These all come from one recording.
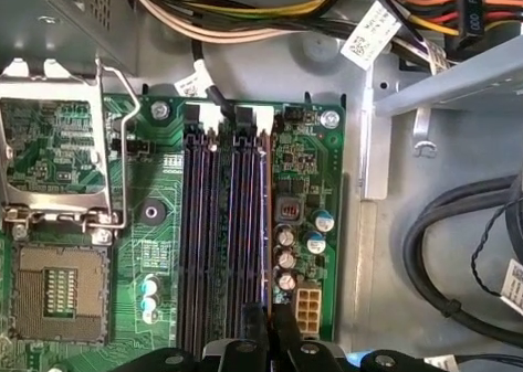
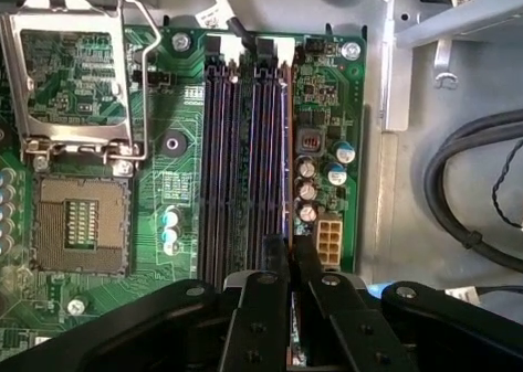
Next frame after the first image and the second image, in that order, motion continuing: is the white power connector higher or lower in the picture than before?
Higher.
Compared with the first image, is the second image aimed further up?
No.
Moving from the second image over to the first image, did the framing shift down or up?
Up.
